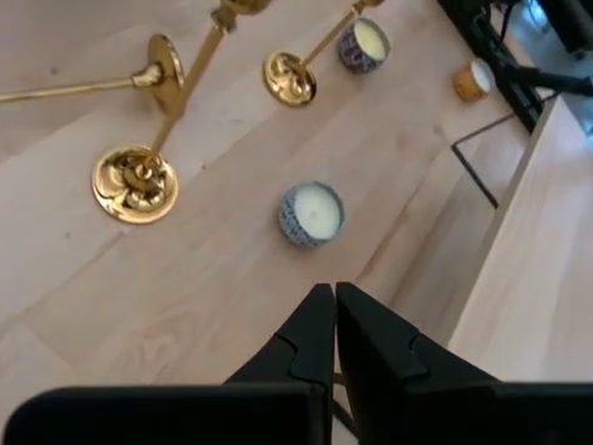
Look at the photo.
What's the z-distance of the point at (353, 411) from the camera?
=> 8.8 centimetres.
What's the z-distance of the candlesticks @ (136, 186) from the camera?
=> 32.0 centimetres.
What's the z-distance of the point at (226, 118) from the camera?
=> 39.0 centimetres.
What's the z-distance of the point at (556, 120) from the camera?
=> 43.8 centimetres.
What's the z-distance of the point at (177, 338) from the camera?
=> 31.7 centimetres.
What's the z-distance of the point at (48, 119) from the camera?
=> 30.6 centimetres.
